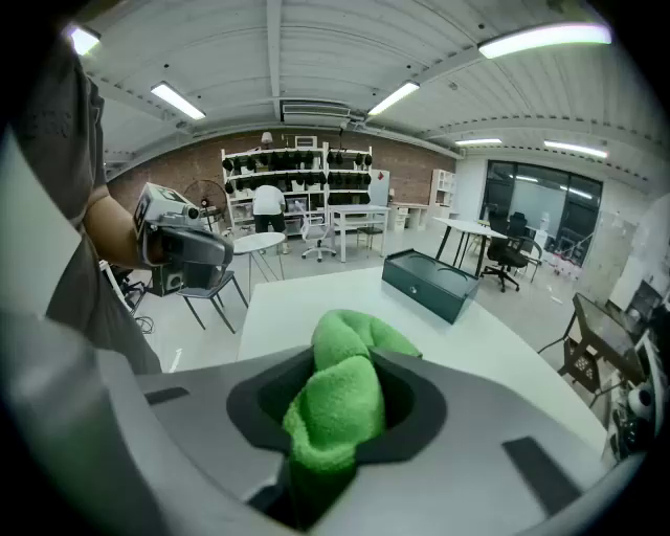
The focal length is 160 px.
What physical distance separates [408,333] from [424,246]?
3.308 meters

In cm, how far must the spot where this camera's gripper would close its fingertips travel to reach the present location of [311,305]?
29.2

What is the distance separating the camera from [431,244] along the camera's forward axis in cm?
324.1

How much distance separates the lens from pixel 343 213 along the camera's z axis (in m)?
2.060

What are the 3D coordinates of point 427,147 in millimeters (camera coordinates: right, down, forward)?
(2569, -3531, 3581)

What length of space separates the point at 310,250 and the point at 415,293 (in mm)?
2269

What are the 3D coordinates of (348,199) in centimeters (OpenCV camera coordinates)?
(19.9, -153.3, 334.5)

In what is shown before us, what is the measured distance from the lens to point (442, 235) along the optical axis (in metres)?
3.978

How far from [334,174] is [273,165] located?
1228 millimetres

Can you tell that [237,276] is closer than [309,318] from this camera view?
No

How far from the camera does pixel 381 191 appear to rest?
3.451 m

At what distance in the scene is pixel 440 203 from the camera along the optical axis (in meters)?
4.526

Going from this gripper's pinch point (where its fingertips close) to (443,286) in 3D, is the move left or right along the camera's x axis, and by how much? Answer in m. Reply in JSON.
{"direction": "right", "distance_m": 0.249}

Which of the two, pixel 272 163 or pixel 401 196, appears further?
pixel 401 196

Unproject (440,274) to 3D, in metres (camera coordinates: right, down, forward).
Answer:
(0.268, 0.017, 0.379)

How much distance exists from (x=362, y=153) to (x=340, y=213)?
194.7cm

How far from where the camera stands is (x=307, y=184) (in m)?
2.953

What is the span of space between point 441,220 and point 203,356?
2.776m

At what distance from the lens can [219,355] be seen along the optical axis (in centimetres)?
97.3

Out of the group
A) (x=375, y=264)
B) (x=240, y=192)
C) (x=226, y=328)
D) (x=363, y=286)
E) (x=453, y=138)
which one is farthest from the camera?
(x=453, y=138)

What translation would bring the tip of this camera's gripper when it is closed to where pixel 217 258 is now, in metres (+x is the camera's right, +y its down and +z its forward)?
(-0.135, -0.065, 0.052)

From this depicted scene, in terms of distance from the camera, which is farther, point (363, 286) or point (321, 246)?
point (321, 246)

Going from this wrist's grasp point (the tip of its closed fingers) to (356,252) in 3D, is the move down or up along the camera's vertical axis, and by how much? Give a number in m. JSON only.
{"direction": "up", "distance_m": 0.326}

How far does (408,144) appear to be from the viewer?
362.1 centimetres

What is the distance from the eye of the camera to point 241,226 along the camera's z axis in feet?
9.581

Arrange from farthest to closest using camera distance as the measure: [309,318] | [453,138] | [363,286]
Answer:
[453,138] → [363,286] → [309,318]

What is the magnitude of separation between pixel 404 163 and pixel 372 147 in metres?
1.101
